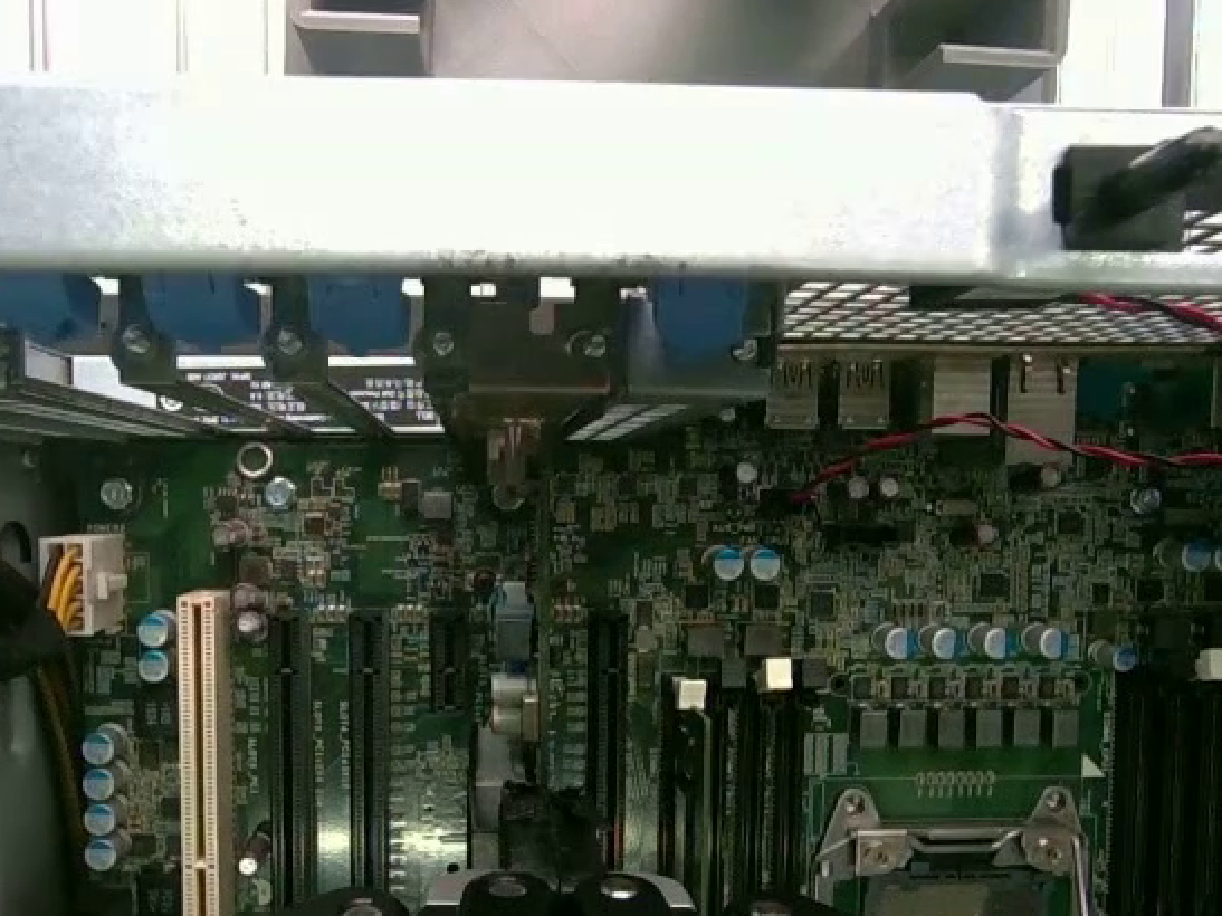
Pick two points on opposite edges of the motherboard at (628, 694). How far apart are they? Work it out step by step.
Physical size ~ 27.4 cm
Endpoints: (83, 669), (1114, 717)
Apparent size = sqrt((1114 - 83)**2 + (717 - 669)**2) = 1032 px
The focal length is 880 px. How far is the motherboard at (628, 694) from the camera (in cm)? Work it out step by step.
Distance = focal length * physical size / apparent size = 880 * 27.4 / 1032 = 23.4 cm
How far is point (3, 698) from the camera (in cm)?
20.3
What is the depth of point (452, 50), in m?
0.237
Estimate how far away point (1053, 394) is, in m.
0.201
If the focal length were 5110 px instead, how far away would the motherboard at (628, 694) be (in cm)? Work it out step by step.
Distance = focal length * physical size / apparent size = 5110 * 27.4 / 1032 = 135.7 cm
